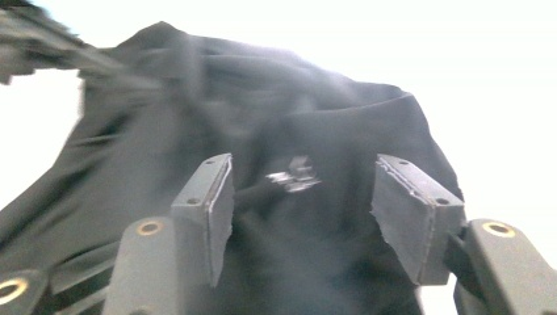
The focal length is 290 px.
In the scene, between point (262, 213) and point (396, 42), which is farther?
point (396, 42)

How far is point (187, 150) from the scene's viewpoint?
0.638ft

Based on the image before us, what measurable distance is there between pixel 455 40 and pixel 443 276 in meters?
0.240

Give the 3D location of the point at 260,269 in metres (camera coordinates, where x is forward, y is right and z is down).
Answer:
(0.127, -0.008, 0.050)

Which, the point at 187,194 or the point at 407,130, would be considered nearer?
the point at 187,194

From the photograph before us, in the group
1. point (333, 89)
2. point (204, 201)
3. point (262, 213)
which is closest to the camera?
point (204, 201)

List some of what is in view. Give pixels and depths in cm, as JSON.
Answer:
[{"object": "dark cloth", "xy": [263, 105], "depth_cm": 21.1}]

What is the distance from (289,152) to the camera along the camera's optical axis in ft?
0.584

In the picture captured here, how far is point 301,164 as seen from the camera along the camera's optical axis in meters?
0.170

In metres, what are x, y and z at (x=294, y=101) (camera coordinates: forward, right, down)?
(0.205, 0.012, -0.040)

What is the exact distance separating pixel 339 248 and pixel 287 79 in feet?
0.442

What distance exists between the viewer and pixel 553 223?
144 millimetres

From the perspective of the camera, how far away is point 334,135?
0.566 ft

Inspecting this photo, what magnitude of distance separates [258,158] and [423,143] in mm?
99

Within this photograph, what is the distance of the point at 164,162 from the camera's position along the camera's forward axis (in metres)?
0.192

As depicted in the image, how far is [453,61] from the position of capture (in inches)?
8.94

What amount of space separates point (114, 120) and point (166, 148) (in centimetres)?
6.6

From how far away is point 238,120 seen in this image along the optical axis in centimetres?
20.7
